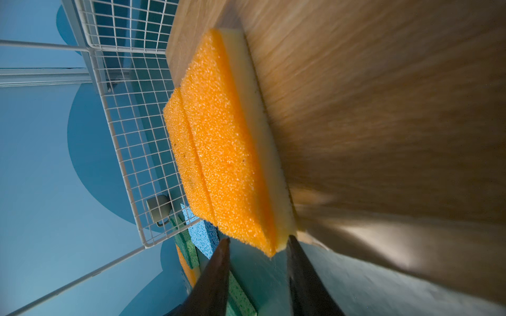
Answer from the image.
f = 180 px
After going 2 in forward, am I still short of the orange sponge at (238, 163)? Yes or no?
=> No
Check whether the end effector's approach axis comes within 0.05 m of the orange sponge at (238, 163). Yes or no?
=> Yes
